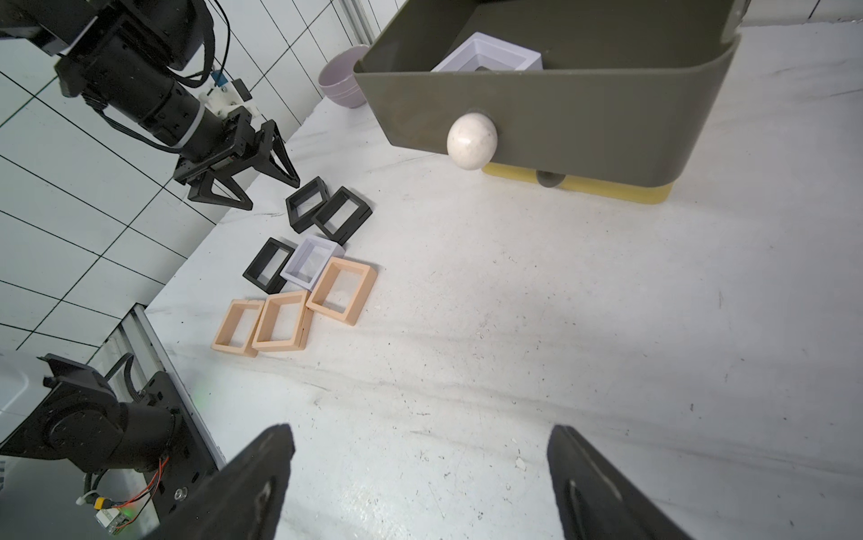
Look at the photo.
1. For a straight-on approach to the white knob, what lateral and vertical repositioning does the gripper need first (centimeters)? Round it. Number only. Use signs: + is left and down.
[-3, -7]
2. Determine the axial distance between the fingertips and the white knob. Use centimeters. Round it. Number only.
11
